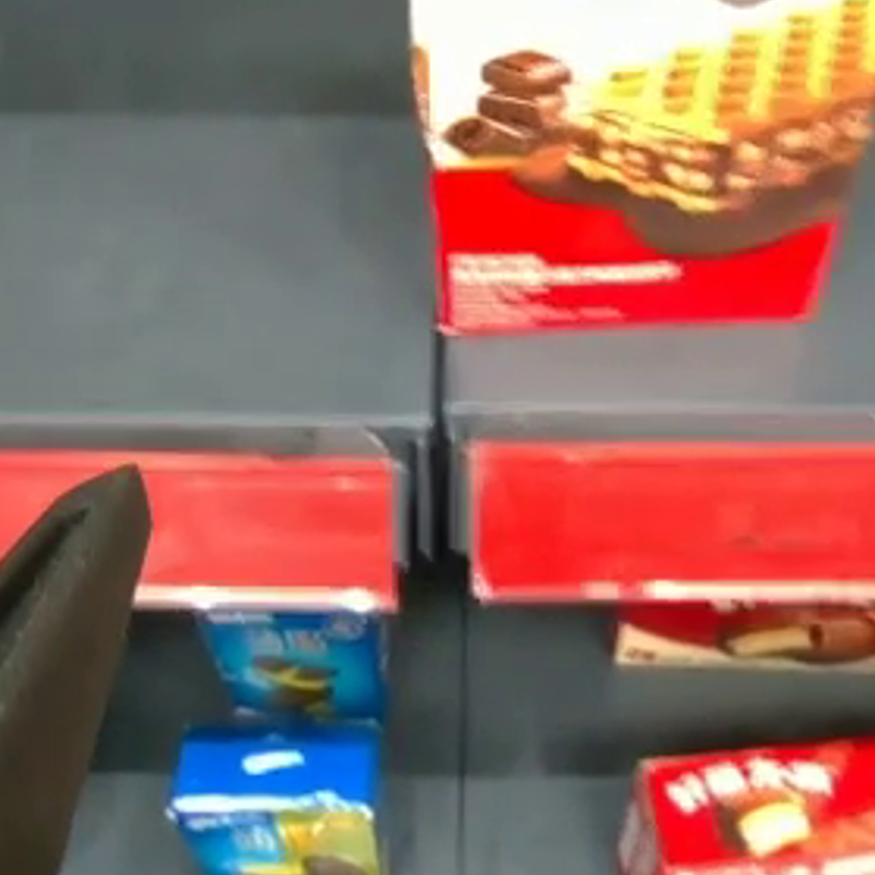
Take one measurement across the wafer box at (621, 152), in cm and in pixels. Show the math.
Real size ≈ 9.6 cm
Opposite edges: (431, 152), (867, 152)
Size in pixels = 867 - 431 = 436 px
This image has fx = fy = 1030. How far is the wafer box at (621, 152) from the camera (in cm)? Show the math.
Distance = focal length · real size / size in pixels = 1030 · 9.6 / 436 = 22.7 cm
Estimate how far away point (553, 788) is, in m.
0.620
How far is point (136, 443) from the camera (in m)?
0.249
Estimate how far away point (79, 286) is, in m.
0.279
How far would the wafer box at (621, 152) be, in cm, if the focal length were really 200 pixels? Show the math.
Distance = focal length · real size / size in pixels = 200 · 9.6 / 436 = 4.4 cm
